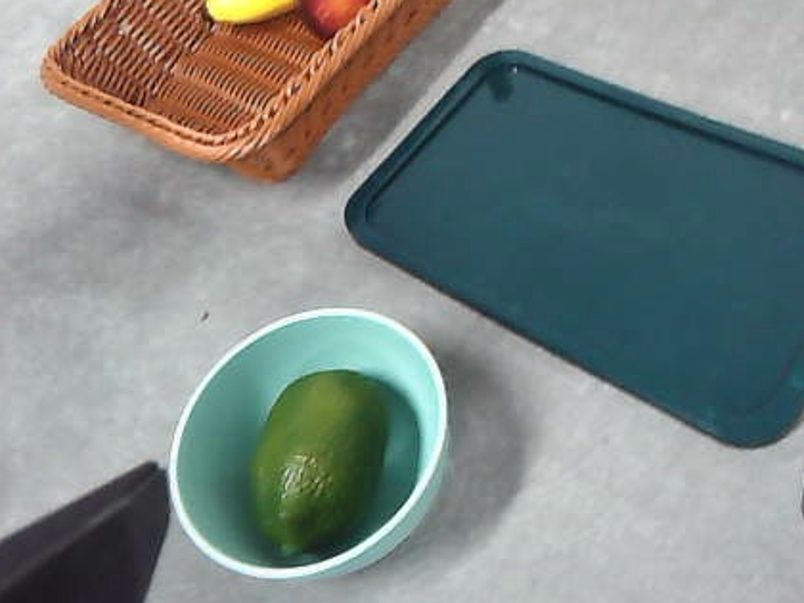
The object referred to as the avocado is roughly 8.1 cm long.
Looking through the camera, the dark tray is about 44.3 cm away.
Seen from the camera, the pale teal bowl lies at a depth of 38.2 cm.
